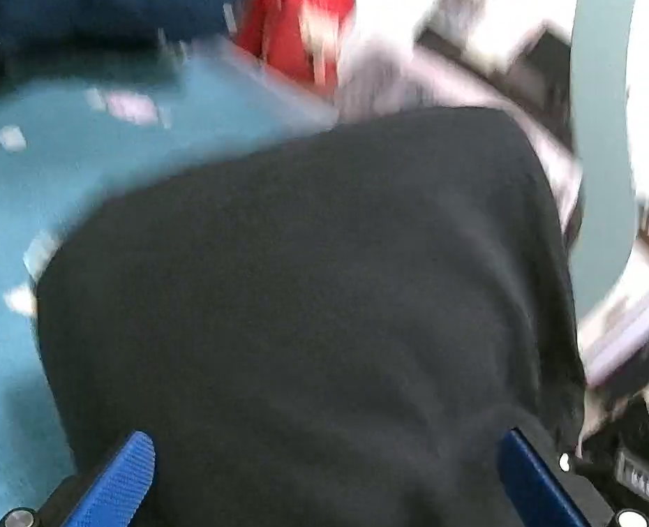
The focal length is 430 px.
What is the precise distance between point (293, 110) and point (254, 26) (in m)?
0.54

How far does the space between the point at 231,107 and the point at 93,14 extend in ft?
1.43

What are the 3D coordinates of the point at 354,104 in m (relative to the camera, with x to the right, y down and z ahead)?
(0.071, -0.378, 0.976)

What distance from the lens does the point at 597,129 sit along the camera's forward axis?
58.7cm

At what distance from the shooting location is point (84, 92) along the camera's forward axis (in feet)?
2.44

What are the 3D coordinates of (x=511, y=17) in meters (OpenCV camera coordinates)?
(0.886, -1.212, 1.703)

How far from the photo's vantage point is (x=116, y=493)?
0.270 feet

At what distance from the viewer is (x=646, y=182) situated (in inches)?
58.75

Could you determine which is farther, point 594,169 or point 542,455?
point 594,169

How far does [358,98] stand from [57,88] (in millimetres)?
669

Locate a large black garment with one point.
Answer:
(312, 314)

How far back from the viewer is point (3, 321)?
14.79 inches

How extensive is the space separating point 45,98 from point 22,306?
51.0 centimetres

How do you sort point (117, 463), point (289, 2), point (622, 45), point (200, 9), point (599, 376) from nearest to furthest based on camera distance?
1. point (117, 463)
2. point (622, 45)
3. point (200, 9)
4. point (289, 2)
5. point (599, 376)

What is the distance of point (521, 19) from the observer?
1688mm

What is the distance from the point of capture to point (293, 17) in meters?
1.22

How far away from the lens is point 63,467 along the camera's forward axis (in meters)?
0.31

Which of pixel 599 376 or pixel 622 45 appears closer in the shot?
pixel 622 45
